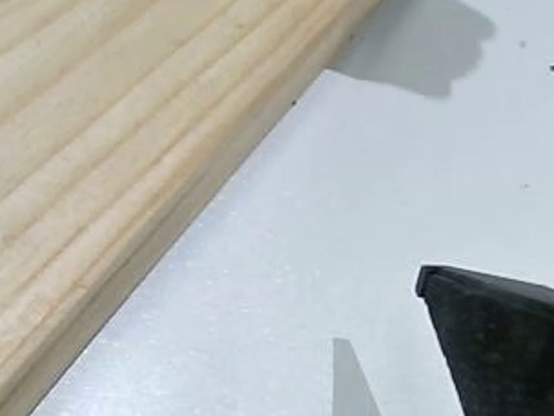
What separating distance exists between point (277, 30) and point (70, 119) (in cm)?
5.3

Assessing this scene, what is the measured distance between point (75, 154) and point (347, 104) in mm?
79

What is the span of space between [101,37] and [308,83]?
57 millimetres

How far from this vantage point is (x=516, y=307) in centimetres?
8.2

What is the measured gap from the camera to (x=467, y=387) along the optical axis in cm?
9.2

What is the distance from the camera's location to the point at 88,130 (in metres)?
0.107

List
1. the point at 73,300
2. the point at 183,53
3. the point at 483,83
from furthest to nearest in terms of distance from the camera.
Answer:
1. the point at 483,83
2. the point at 183,53
3. the point at 73,300

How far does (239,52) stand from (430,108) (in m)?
0.062

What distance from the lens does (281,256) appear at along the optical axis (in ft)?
0.425

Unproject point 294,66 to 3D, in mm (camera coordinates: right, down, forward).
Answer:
(3, -32, 133)

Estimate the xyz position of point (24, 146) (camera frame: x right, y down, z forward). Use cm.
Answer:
(-4.9, -1.2, 10.1)

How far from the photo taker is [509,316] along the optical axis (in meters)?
0.083

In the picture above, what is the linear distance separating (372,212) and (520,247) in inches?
1.46

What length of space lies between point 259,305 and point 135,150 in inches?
1.71

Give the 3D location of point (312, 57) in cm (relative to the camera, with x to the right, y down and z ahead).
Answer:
(0.8, -3.6, 14.1)

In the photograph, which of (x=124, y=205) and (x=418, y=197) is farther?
(x=418, y=197)

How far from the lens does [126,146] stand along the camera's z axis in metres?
0.107

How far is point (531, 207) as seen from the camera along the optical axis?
0.157m

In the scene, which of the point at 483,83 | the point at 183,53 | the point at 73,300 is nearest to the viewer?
the point at 73,300

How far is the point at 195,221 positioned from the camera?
0.127 meters

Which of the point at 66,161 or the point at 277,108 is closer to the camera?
the point at 66,161

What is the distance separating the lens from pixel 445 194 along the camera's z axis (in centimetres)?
15.2

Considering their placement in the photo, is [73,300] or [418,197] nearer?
[73,300]
